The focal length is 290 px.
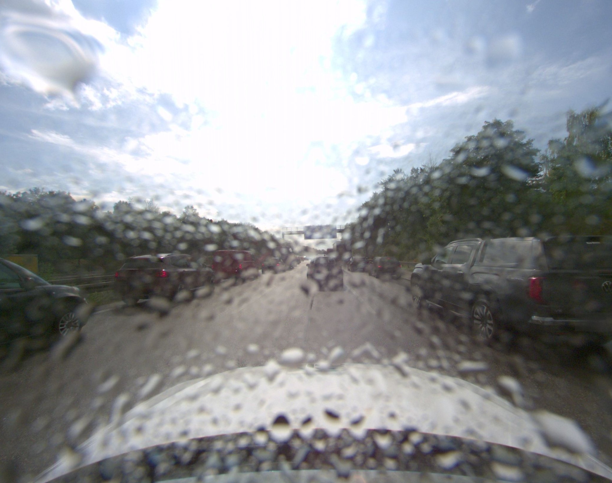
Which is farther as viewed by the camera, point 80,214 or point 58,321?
point 80,214

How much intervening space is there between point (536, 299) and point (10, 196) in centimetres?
7962

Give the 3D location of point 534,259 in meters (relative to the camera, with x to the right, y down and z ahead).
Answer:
(3.12, 0.24, 3.78)

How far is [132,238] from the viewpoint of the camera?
254 ft

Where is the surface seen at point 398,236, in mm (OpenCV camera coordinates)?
(18655, -930, 57031)

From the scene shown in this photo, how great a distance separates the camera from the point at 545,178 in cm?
3241

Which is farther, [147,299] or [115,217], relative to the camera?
[115,217]

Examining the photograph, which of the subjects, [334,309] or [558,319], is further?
[334,309]

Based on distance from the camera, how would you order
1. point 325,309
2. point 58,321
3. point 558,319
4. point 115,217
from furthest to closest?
point 115,217
point 325,309
point 58,321
point 558,319

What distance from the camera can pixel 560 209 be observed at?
70.4ft

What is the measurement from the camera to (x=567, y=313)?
11.5ft

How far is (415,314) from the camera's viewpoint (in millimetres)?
7084

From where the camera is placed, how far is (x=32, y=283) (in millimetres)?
4864

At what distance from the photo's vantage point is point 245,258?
1786 cm

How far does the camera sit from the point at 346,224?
229 feet

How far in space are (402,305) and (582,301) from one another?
499 cm

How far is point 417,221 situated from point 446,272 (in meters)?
36.9

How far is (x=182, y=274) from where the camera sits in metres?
10.2

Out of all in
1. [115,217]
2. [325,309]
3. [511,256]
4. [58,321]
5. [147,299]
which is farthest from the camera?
[115,217]

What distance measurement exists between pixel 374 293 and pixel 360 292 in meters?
0.67

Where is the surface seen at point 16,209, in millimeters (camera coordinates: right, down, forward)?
(-49654, -5338, 51958)

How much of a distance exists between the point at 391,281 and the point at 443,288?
33.9 ft

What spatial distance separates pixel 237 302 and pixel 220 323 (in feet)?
10.1
